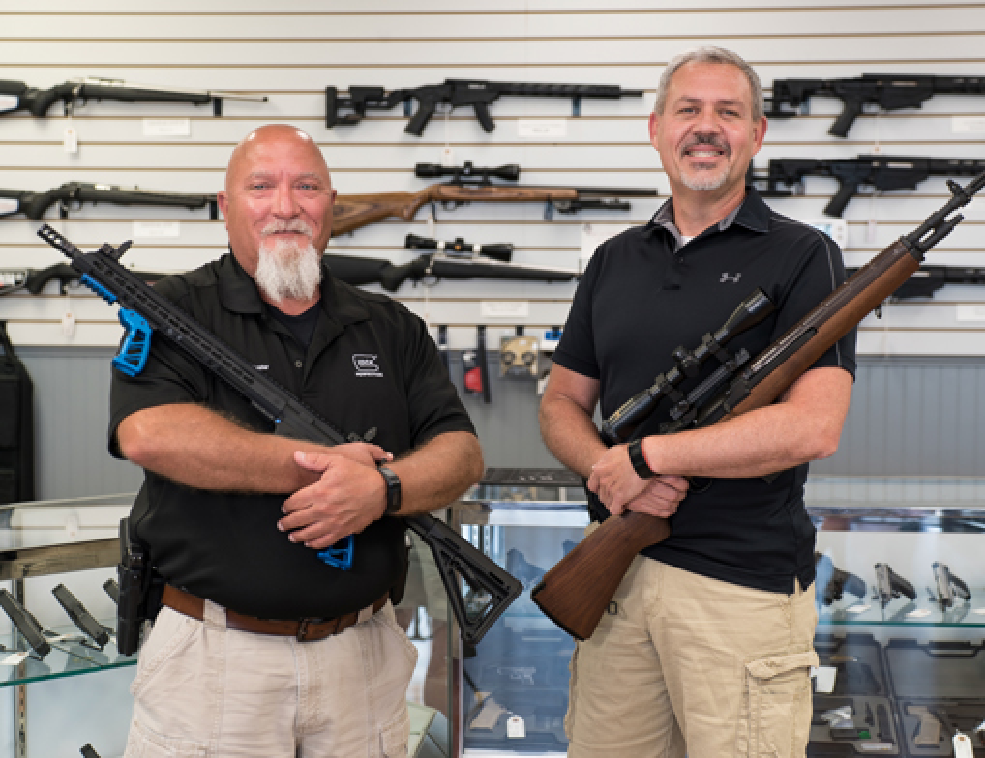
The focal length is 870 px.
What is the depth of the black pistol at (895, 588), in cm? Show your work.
Opposite edges: (883, 562), (883, 608)
Actual span ≈ 13.0 cm
Span in pixels = 608 - 562 = 46 px
Depth = focal length · actual span / span in pixels = 870 · 13.0 / 46 = 245.9 cm
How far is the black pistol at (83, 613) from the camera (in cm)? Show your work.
Opposite edges: (53, 588), (107, 642)
Actual span ≈ 19.4 cm
Span in pixels = √((107 - 53)² + (642 - 588)²) = 76 px
Depth = focal length · actual span / span in pixels = 870 · 19.4 / 76 = 222.1 cm
